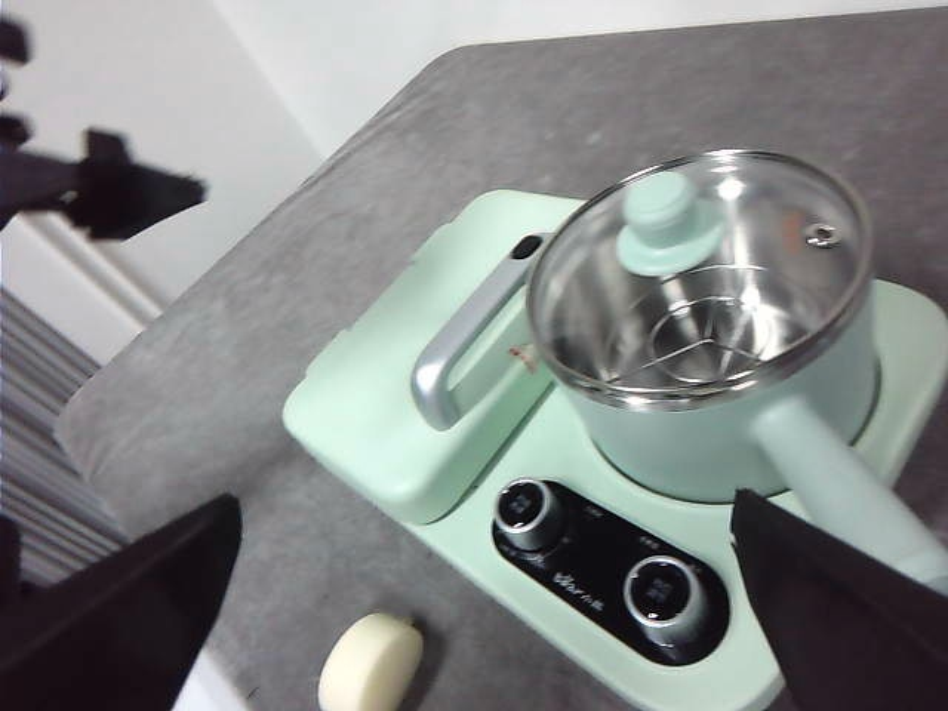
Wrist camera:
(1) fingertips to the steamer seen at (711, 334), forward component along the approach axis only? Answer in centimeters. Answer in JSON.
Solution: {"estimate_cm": 22.8}
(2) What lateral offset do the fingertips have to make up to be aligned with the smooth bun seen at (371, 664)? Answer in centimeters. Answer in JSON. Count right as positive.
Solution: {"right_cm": -6.4}
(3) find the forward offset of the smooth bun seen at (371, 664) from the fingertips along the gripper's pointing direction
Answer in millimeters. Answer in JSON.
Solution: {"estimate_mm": 178}
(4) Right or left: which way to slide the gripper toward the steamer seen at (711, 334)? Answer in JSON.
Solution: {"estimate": "right"}
